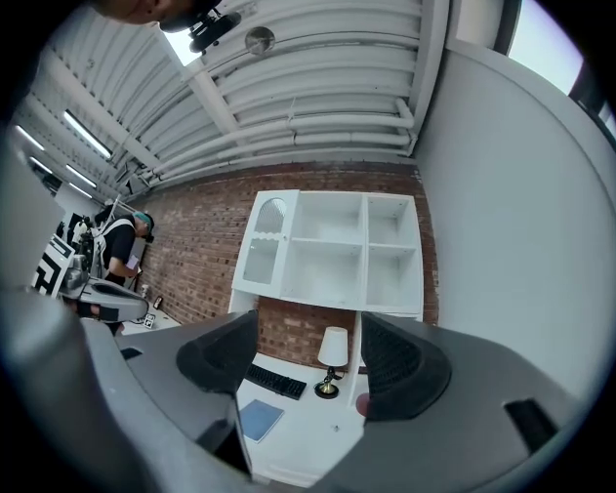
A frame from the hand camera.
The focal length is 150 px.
> Please compute the straight-line distance between the point at (349, 303) and the point at (429, 275). Give it in centimeters. Roughly is fine.
~60 cm
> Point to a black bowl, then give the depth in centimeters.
I can't tell, because I don't see any black bowl.
